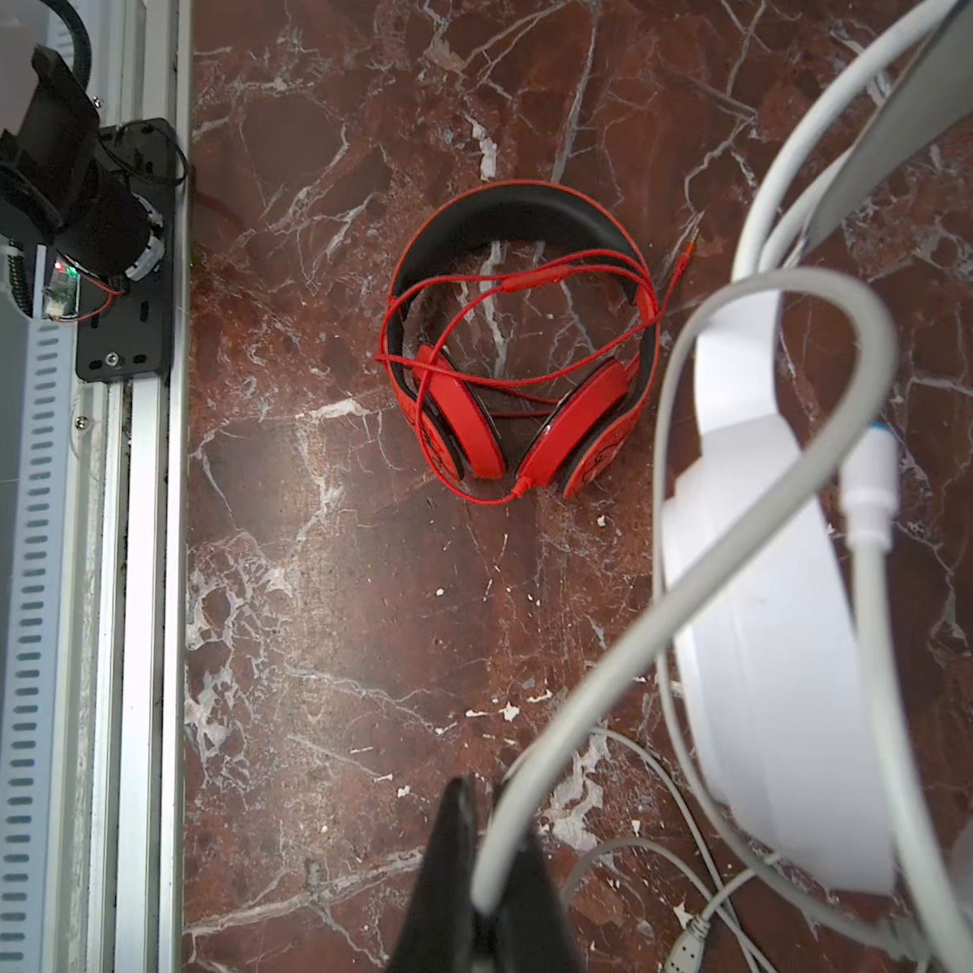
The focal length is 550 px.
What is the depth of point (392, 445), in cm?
38.3
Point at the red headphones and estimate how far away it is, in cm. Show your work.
Pixel: (509, 211)
Opposite edges: (454, 198), (594, 477)
Size in the image = sqrt((594 - 454)**2 + (477 - 198)**2) = 312 px
Actual size ~ 20.0 cm
Distance = focal length * actual size / size in the image = 550 * 20.0 / 312 = 35.3 cm
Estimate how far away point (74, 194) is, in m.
0.33
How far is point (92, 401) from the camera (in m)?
0.41
